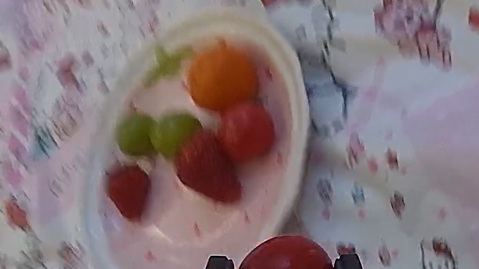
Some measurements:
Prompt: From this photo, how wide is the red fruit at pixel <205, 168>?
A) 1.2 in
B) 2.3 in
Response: A

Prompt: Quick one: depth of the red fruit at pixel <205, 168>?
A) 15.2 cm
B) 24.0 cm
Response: B

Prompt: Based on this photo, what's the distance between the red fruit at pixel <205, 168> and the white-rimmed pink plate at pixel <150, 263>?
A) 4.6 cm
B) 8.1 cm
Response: B

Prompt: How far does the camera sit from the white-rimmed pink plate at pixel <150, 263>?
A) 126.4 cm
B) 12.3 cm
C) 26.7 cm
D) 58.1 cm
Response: C

